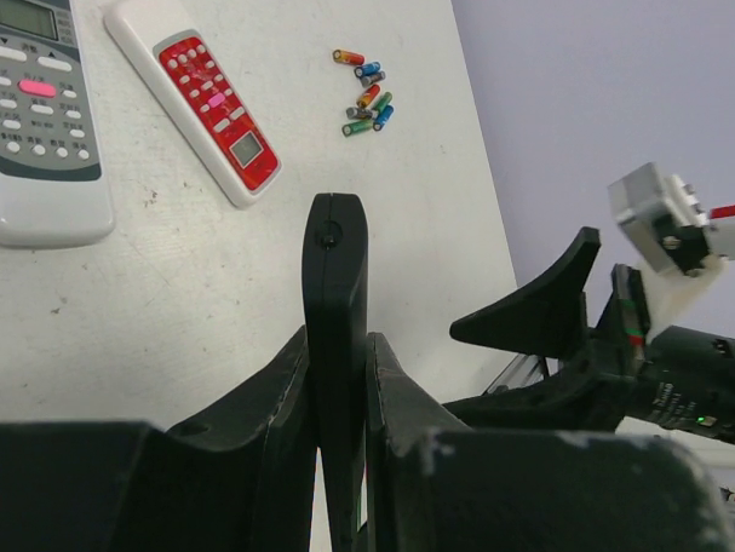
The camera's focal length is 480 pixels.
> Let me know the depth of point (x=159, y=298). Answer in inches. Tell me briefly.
Estimated at 10.2 inches.
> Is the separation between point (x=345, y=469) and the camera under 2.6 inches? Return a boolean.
false
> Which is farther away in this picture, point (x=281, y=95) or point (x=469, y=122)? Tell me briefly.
The farther one is point (x=469, y=122).
